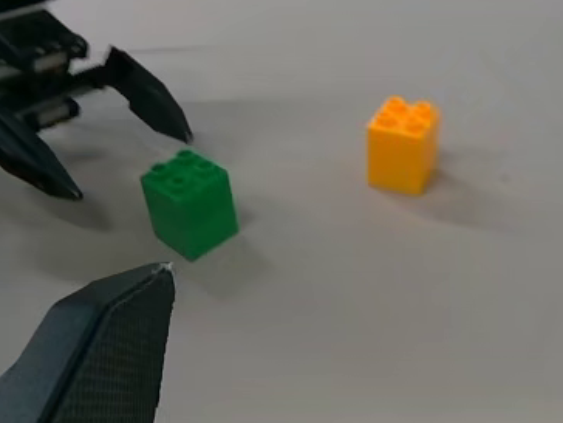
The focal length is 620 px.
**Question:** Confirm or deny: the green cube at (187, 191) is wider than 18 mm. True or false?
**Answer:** true

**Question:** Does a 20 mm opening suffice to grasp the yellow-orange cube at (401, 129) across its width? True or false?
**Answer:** false

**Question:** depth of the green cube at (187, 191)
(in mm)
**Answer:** 286 mm

